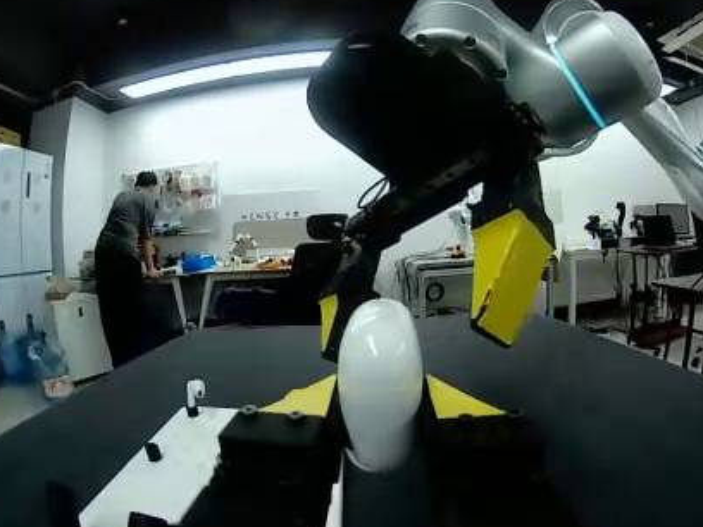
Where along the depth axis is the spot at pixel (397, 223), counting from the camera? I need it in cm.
21.3
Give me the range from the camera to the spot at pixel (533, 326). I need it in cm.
54.6
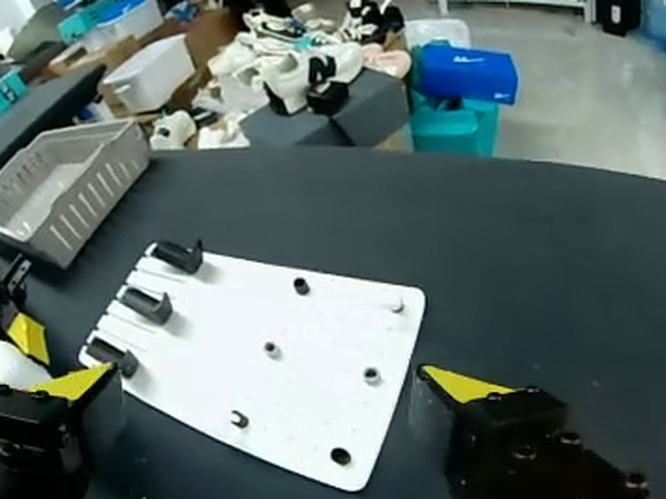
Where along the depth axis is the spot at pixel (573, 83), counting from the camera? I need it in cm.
168.7
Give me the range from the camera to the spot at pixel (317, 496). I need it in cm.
22.9
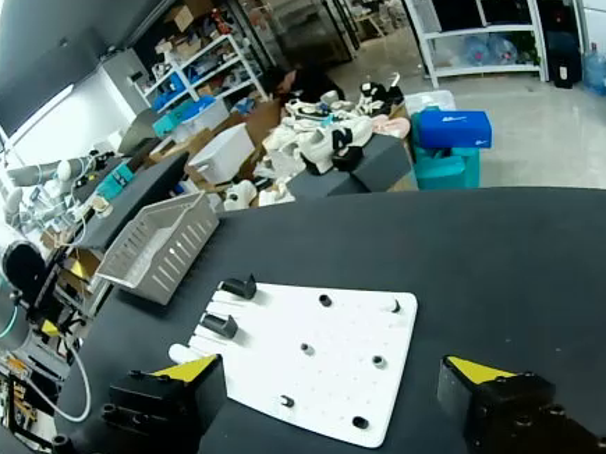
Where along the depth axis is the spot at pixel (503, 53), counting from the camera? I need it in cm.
198.4
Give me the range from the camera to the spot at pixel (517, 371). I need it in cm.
17.7
